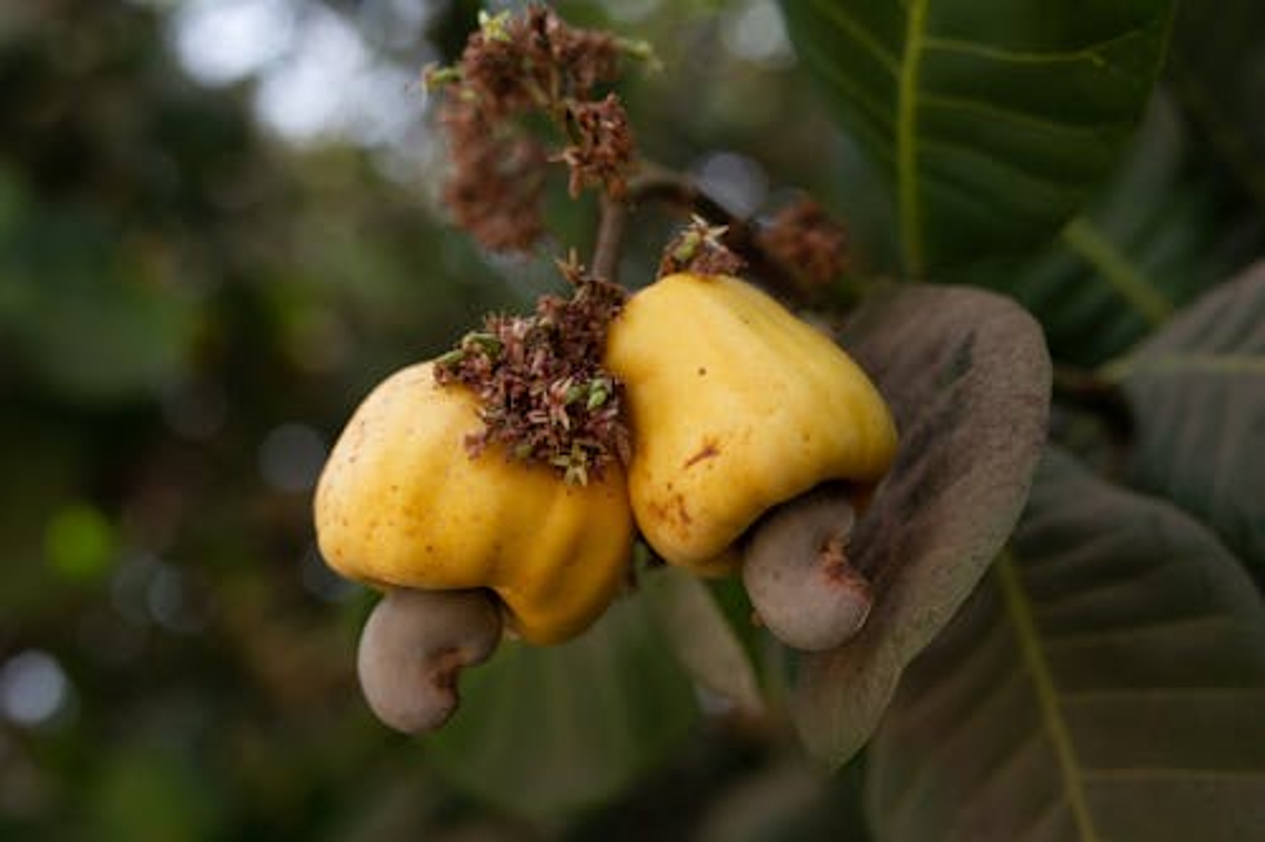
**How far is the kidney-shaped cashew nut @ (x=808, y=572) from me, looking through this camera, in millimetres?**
I'd estimate 420 millimetres.

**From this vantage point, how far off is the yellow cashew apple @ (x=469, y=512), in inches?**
Roughly 16.9 inches from the viewpoint.

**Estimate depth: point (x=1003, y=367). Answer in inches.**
Somewhere near 17.7 inches.

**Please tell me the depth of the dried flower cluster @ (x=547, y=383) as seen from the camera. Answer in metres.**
I'd say 0.434 metres.

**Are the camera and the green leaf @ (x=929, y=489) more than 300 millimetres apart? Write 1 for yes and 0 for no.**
1

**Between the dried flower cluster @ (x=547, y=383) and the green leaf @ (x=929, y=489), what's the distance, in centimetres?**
Roughly 7.9 centimetres in a straight line.

